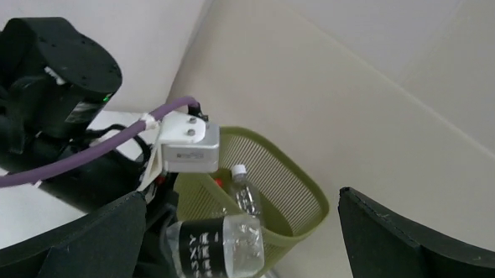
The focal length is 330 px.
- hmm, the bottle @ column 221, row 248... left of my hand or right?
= left
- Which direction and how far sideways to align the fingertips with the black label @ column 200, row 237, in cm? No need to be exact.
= left: 4
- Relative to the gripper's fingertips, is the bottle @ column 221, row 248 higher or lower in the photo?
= lower
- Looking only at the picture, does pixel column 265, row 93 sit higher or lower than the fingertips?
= higher
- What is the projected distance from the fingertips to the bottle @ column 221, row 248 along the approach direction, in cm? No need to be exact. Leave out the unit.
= 5
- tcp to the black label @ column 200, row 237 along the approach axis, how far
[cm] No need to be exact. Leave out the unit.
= 6
